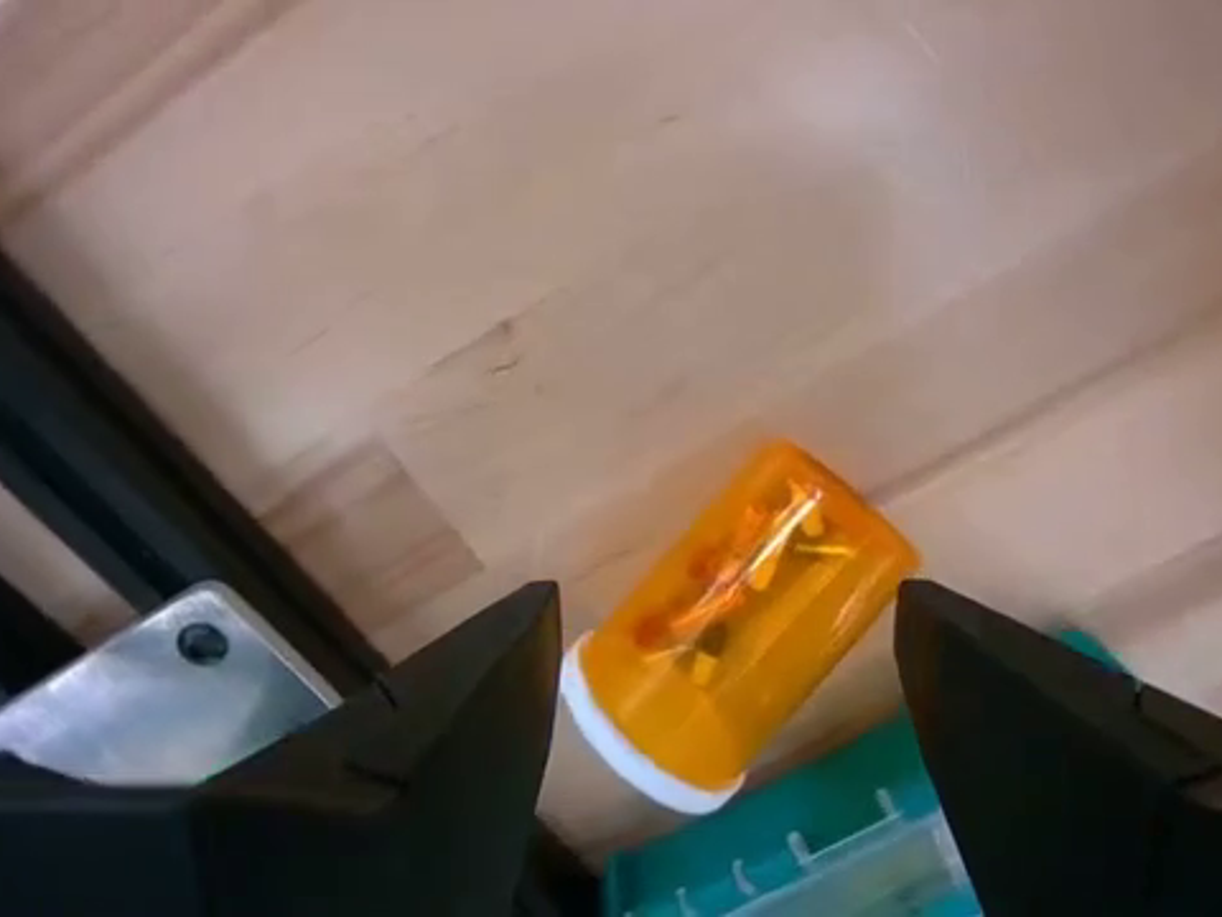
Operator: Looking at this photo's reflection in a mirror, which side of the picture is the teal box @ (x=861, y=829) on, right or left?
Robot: left
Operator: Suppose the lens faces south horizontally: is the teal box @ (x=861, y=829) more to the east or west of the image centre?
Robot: west
